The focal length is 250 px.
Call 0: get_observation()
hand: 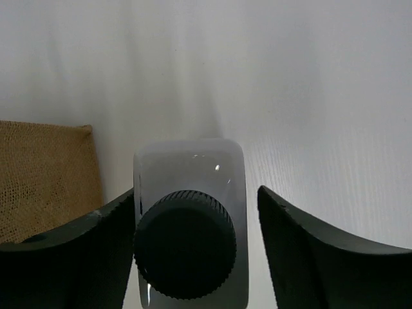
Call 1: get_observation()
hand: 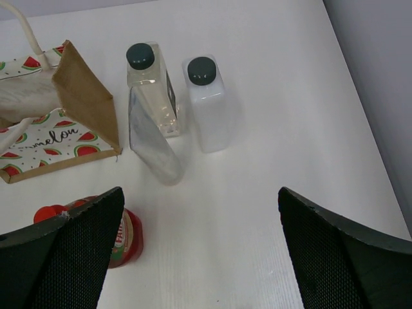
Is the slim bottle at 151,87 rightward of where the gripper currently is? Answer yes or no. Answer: no
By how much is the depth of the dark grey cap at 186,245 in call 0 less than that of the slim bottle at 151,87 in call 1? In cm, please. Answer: 25.7
